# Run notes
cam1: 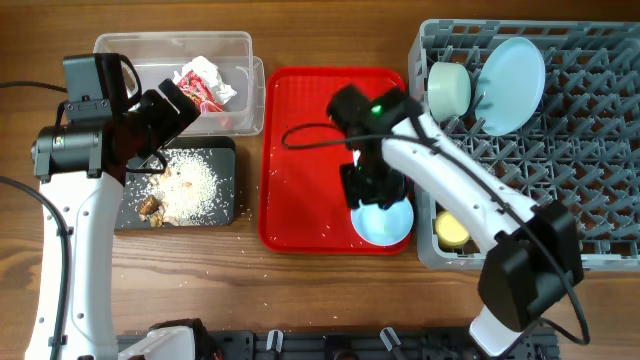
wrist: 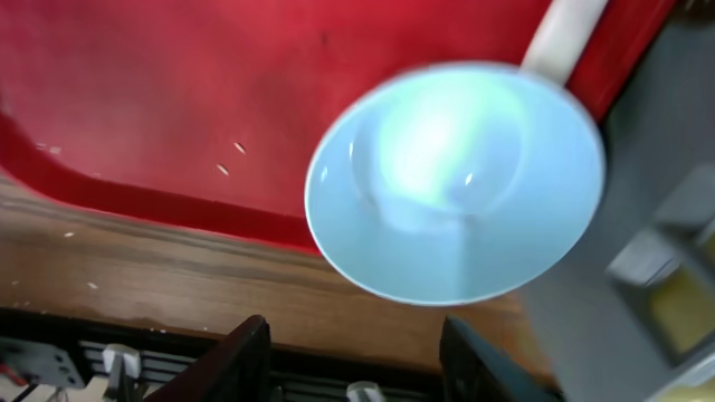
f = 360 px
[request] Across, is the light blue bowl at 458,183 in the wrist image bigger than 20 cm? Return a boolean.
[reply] false
